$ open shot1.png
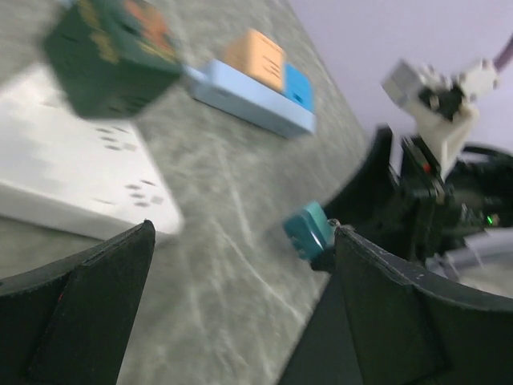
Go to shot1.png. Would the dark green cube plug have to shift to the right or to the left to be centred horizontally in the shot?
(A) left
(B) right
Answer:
(B)
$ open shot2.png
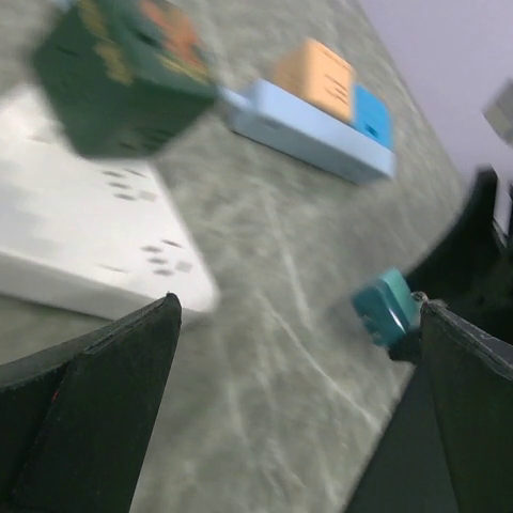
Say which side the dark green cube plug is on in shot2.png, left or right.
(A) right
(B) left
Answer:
(B)
